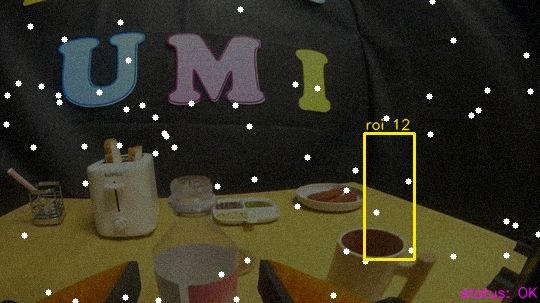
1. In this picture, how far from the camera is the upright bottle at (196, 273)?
12.9 cm
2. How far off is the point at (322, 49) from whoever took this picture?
100.4 cm
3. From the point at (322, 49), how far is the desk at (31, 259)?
123.8 cm
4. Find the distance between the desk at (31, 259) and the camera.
22.2 cm
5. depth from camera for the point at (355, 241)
28.3 cm
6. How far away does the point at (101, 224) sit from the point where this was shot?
36.3 cm
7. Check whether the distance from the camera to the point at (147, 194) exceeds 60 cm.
No
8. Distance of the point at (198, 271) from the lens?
13.0 cm
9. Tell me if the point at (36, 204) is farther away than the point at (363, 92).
No
